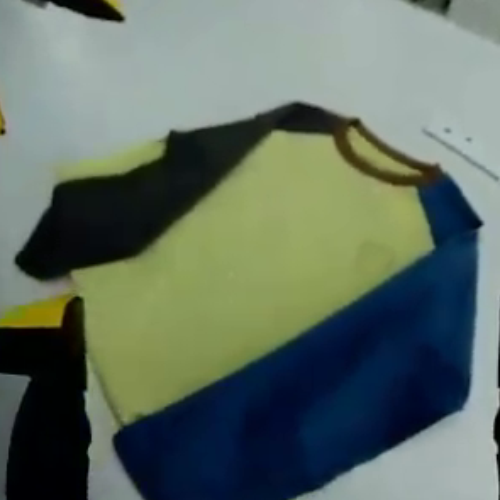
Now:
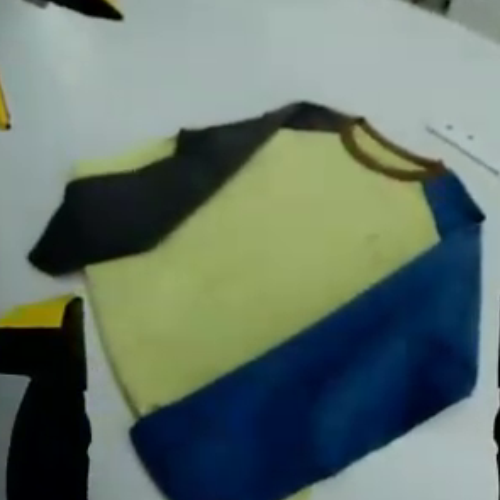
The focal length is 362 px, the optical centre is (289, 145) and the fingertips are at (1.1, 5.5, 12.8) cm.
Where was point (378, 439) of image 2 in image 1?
[366, 452]
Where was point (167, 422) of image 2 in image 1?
[151, 431]
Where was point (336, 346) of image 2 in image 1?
[326, 356]
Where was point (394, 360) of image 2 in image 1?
[385, 370]
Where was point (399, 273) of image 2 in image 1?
[392, 282]
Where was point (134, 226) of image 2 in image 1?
[121, 230]
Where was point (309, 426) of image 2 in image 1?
[296, 437]
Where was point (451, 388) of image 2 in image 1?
[443, 401]
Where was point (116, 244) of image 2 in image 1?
[102, 249]
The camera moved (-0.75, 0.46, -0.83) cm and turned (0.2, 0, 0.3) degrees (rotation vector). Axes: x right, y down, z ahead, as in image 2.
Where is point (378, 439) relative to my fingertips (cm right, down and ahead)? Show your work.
Same point in image 1: (366, 452)
Lens distortion: too large to triangulate
Estimated depth: about 17.4 cm
Right of the camera: about 5.9 cm
Down from the camera: about 19.5 cm
From the fingertips = (right, down, depth) - fingertips = (5.9, 19.5, 17.4) - (1.1, 5.5, 12.8) = (4.8, 14.0, 4.6) cm
Between the fingers? no
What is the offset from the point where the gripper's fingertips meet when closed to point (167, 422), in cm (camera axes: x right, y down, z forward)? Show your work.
Same point in image 1: (151, 431)
Lens distortion: too large to triangulate
Estimated depth: about 16.0 cm
Right of the camera: about -7.3 cm
Down from the camera: about 16.6 cm
From the fingertips = (right, down, depth) - fingertips = (-7.3, 16.6, 16.0) - (1.1, 5.5, 12.8) = (-8.4, 11.1, 3.2) cm
Between the fingers? no
